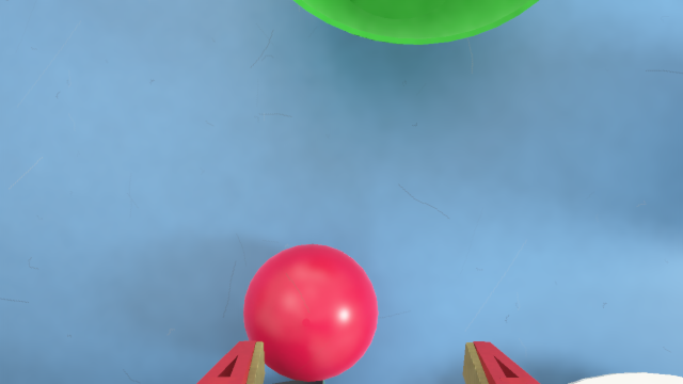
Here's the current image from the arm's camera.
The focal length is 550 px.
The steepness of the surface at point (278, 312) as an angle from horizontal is 23°.
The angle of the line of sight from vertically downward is 4°.
